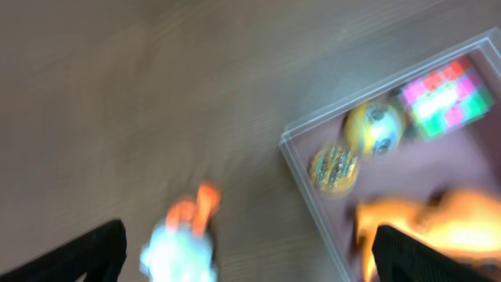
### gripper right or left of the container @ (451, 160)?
left

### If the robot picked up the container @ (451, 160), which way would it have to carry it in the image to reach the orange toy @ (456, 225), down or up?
down

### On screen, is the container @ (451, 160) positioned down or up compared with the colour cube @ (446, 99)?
down

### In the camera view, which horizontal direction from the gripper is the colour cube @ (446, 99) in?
right

